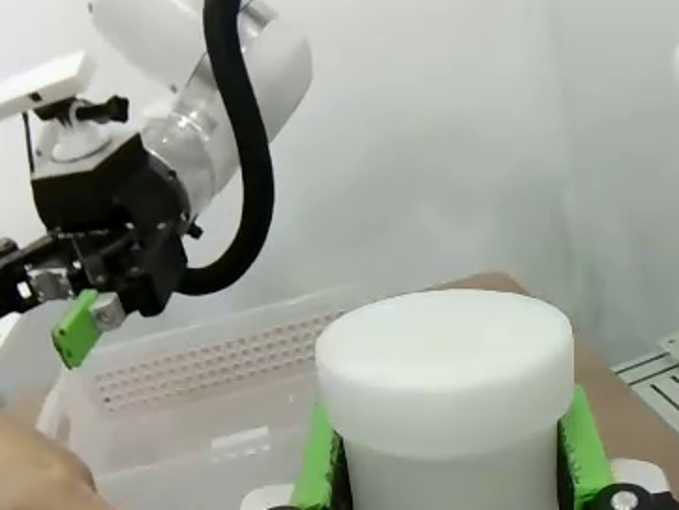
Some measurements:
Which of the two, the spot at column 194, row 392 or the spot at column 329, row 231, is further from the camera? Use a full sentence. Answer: Measured from the camera, the farther of the spot at column 194, row 392 and the spot at column 329, row 231 is the spot at column 329, row 231.
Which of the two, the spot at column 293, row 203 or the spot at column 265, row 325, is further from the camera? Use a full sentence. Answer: Measured from the camera, the farther of the spot at column 293, row 203 and the spot at column 265, row 325 is the spot at column 293, row 203.
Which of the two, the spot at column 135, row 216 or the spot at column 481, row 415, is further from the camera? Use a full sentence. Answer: Measured from the camera, the farther of the spot at column 135, row 216 and the spot at column 481, row 415 is the spot at column 135, row 216.
